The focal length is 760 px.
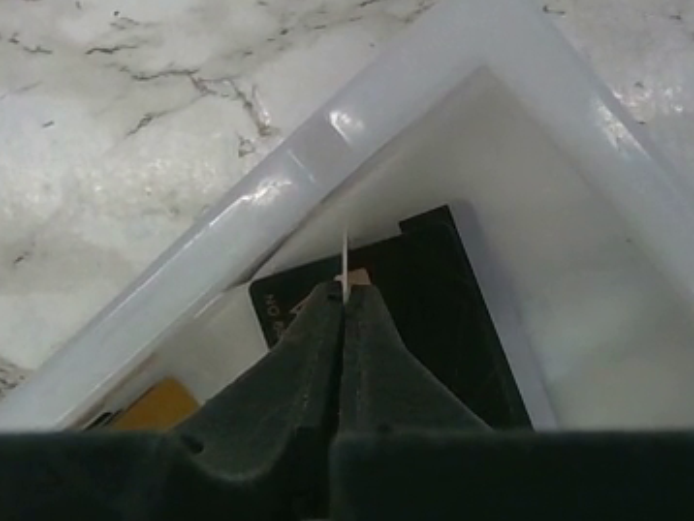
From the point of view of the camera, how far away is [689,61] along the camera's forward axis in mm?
168

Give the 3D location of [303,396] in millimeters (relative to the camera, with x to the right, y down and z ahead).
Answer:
(-5, 16, 92)

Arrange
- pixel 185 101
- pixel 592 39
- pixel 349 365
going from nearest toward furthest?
pixel 349 365 → pixel 592 39 → pixel 185 101

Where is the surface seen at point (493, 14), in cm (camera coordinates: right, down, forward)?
(3.4, -5.7, 17.2)

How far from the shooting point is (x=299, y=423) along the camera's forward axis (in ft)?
0.276

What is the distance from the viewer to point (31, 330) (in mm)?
215

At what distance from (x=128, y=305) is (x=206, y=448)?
138 millimetres

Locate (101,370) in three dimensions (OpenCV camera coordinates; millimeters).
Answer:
(-66, 30, 212)

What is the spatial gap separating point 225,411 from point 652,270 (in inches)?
4.99

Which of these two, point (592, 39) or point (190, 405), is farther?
point (190, 405)

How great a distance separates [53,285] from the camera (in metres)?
0.211

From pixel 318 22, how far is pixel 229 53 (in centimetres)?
2.4

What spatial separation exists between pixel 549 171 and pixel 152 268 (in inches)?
4.15

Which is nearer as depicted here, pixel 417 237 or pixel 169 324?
pixel 417 237

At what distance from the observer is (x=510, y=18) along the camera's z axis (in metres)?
0.172

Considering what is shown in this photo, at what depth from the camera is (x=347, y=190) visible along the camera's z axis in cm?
19.2

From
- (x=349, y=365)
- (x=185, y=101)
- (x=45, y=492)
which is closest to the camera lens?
(x=45, y=492)

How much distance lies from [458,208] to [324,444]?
0.378 feet

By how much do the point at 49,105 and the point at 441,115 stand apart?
102 mm

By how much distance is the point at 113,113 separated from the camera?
19.7 cm

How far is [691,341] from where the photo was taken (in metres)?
0.182

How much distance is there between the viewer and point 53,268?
0.687 feet

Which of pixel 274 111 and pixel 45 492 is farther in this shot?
pixel 274 111
